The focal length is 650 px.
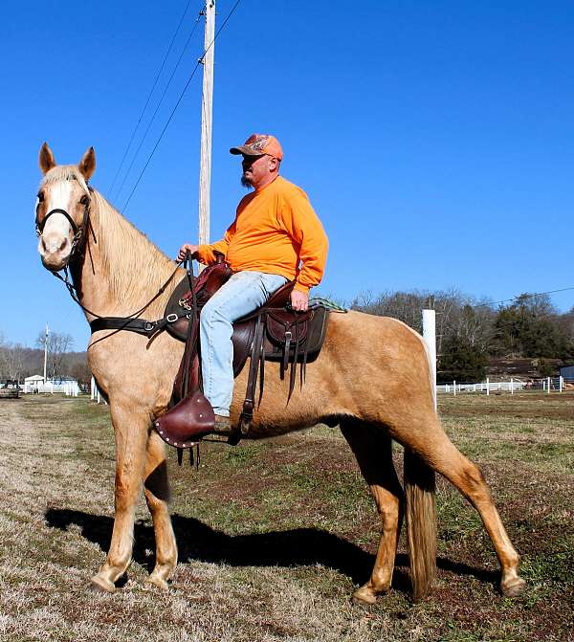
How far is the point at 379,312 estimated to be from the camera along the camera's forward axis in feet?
183

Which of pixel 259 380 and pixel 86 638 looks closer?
pixel 86 638

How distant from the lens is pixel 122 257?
19.7ft

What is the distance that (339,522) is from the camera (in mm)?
7902

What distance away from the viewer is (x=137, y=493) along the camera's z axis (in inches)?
218

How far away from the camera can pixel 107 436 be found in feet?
73.3

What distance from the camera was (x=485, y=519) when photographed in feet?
17.7

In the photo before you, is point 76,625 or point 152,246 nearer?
point 76,625

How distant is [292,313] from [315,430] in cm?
1020

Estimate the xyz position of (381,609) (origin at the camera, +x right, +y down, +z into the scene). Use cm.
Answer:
(81, 249, 559)

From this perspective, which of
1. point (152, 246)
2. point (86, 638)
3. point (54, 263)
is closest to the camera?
point (86, 638)

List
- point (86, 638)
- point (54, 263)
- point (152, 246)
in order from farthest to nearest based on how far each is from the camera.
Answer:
point (152, 246)
point (54, 263)
point (86, 638)

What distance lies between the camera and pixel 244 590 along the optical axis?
5.90 meters

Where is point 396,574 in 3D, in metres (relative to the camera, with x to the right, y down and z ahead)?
(1.06, 2.46, 6.29)

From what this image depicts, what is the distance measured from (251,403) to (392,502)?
5.77 feet

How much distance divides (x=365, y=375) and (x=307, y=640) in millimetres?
2115

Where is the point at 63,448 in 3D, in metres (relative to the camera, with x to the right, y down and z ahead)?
(-6.57, 3.74, 19.06)

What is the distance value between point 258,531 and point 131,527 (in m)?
2.94

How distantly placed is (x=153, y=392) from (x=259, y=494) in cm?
501

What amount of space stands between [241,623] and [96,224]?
360 cm

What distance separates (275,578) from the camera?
20.9ft

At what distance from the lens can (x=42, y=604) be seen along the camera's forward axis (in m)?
4.78
